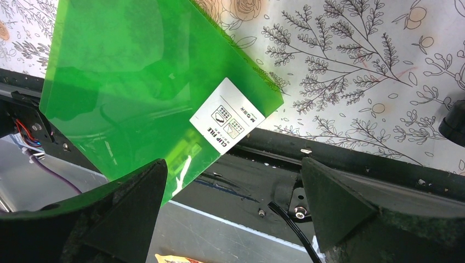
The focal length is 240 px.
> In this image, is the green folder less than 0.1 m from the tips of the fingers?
no
